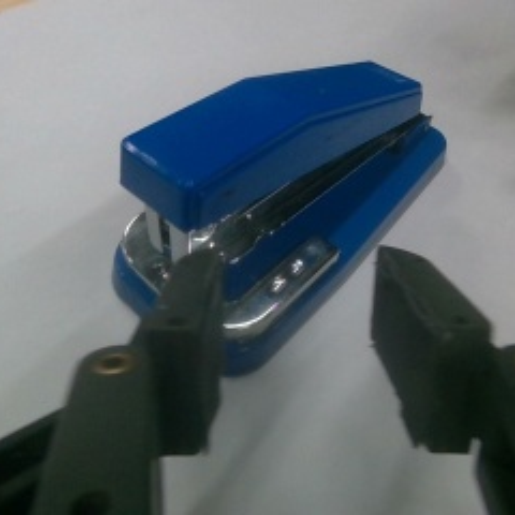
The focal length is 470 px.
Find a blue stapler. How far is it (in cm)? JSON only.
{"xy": [277, 174], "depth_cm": 11.2}
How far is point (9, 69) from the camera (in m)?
0.214
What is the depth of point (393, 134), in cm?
16.6
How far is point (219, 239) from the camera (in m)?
0.122
